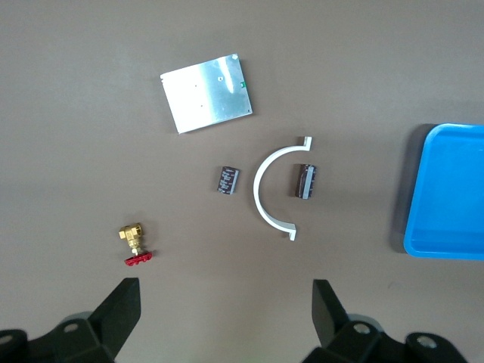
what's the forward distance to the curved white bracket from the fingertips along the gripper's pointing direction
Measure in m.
0.395
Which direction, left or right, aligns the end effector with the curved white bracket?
right
